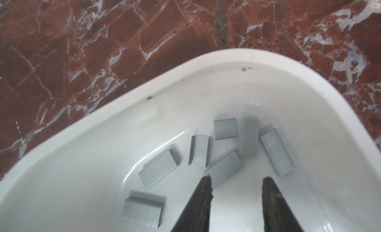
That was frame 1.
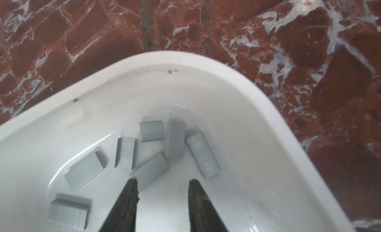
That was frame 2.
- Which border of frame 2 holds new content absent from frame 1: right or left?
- Right
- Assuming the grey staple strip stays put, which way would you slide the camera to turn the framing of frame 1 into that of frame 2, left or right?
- Right
